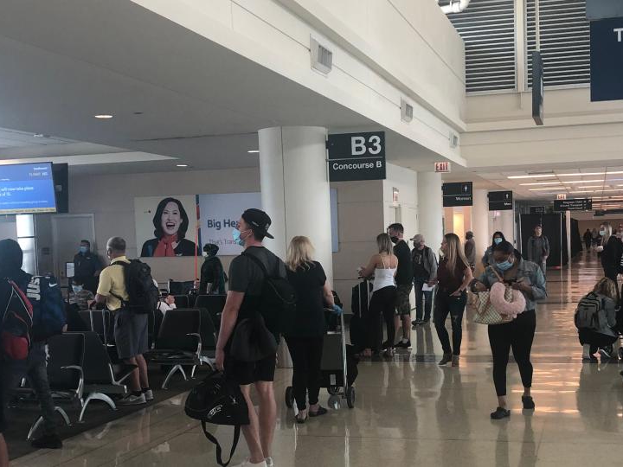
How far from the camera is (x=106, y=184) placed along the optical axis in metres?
16.0

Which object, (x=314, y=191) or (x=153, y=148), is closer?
(x=314, y=191)

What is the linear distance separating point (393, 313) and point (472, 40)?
947cm

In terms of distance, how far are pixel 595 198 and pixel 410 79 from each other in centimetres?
3242

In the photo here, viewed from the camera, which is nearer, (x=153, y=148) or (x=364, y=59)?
(x=364, y=59)

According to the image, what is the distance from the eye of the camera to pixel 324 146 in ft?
30.4

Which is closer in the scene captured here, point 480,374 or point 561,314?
point 480,374

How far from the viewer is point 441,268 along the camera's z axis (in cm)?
875

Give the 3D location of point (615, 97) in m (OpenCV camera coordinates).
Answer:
(2.52, -1.13, 5.82)

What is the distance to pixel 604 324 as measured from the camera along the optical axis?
8.61 meters

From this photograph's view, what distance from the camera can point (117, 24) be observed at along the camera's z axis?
15.0ft

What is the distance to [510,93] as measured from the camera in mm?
16039

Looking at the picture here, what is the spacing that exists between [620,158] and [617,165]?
2.14 metres

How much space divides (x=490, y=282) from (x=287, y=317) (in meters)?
2.10

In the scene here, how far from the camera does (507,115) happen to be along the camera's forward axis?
16.0m

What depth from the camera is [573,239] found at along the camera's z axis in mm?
54153

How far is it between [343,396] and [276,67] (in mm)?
3340

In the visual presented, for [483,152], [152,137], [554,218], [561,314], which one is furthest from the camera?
[554,218]

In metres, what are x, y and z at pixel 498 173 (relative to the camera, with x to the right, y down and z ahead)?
(4.88, -1.57, 18.46)

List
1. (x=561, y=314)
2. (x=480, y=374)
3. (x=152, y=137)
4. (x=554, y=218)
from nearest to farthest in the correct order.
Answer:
1. (x=480, y=374)
2. (x=152, y=137)
3. (x=561, y=314)
4. (x=554, y=218)

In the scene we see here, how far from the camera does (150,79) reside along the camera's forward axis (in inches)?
248

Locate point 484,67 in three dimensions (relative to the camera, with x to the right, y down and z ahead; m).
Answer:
(3.99, -3.85, 16.41)

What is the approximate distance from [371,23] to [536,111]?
2.89 meters
